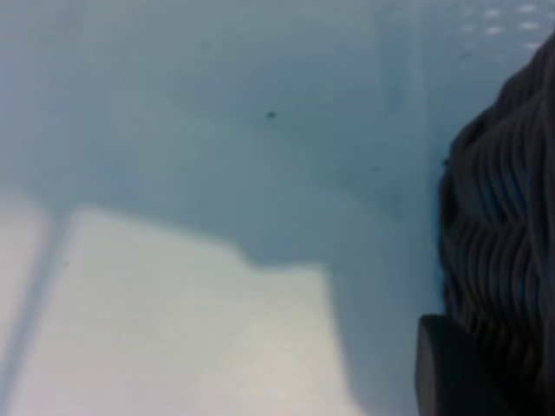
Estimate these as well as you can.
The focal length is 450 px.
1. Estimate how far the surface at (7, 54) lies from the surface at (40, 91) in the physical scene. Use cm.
1.3 cm
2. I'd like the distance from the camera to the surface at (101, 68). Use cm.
12.3 cm
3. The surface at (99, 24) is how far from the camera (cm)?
12.2 cm
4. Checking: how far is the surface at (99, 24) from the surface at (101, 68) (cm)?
1.2 cm
